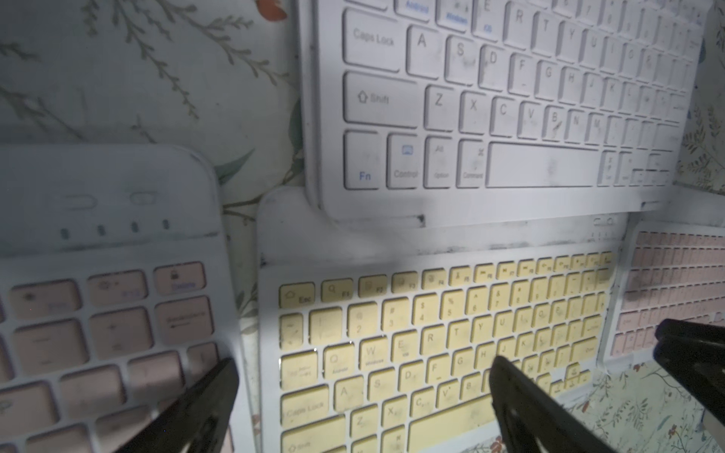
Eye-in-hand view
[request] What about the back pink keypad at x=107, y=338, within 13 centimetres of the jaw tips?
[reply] Yes.
